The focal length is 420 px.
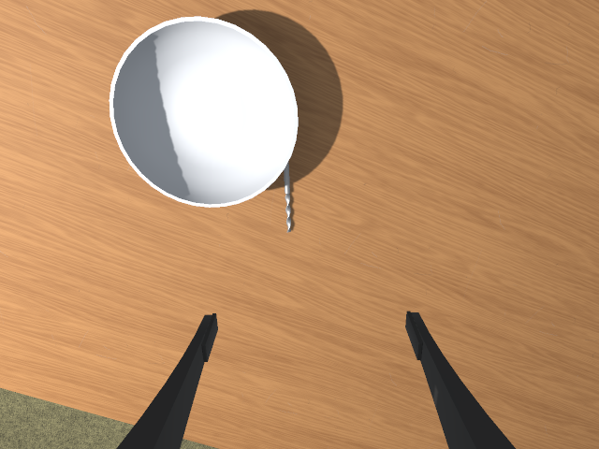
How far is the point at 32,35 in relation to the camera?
0.341m

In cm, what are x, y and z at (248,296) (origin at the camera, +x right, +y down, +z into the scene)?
(-5.5, 7.8, 44.6)

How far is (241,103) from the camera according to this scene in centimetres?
36.1

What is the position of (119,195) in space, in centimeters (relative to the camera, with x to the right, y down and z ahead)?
(-17.2, -2.7, 39.8)

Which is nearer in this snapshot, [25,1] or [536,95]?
[25,1]

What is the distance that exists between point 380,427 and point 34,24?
55.8 centimetres

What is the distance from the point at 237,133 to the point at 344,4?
0.450ft

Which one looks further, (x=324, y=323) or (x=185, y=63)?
(x=324, y=323)

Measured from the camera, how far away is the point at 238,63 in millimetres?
343

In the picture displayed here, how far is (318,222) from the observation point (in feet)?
1.351

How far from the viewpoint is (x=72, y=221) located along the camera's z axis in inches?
16.06

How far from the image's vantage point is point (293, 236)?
41.8 cm

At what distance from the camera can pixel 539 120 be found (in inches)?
14.72

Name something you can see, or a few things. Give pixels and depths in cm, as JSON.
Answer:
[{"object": "bowl", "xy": [203, 111], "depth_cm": 36.3}]

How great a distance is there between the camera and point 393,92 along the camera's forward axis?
1.189ft

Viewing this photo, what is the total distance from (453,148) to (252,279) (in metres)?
0.236

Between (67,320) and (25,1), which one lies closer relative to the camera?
(25,1)

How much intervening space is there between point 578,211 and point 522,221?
0.054m
